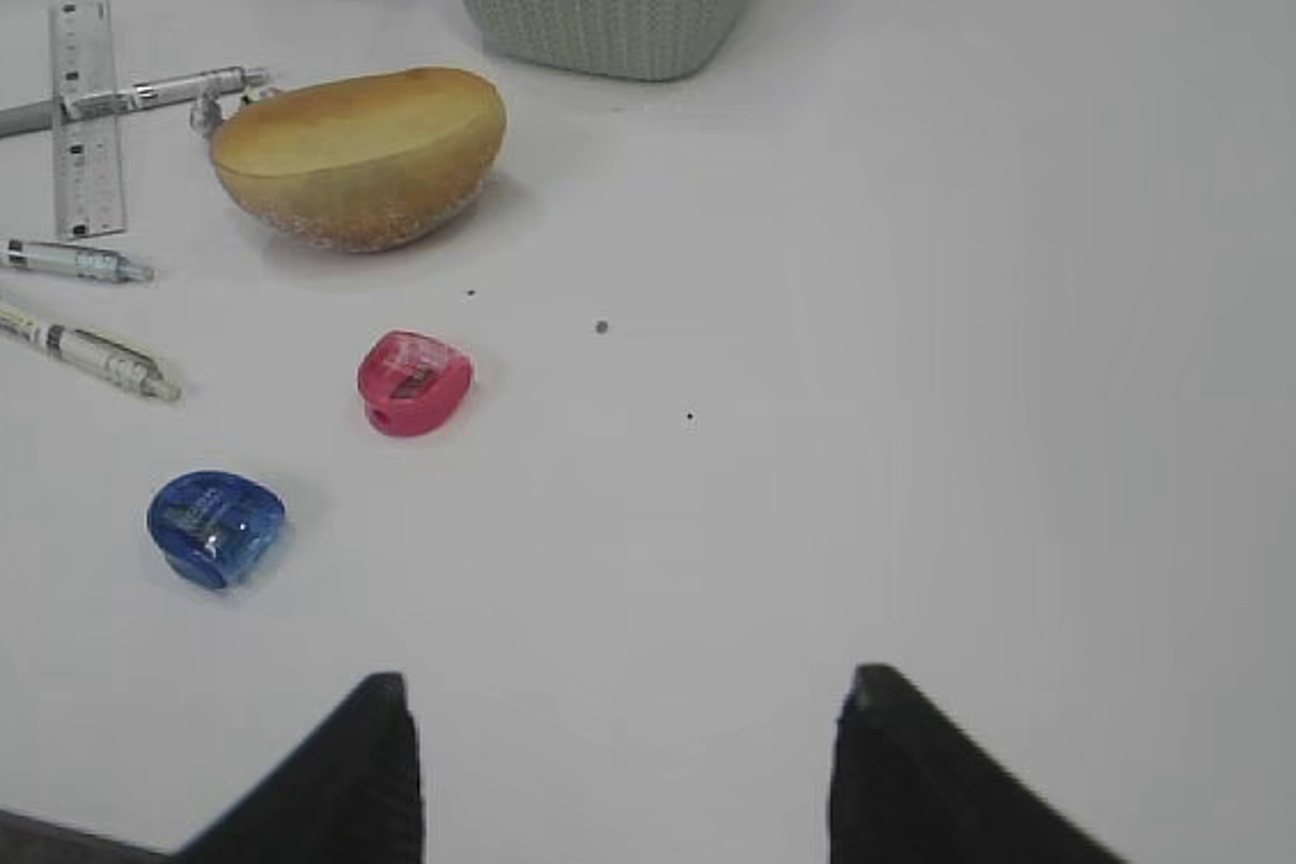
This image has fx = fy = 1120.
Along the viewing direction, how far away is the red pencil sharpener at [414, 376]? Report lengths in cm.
about 41.8cm
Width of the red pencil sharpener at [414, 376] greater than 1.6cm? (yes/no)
yes
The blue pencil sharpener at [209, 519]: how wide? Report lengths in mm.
about 42mm
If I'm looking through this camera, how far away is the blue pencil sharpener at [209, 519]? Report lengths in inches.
about 15.0in
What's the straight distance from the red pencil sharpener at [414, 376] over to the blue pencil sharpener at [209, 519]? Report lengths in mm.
about 88mm
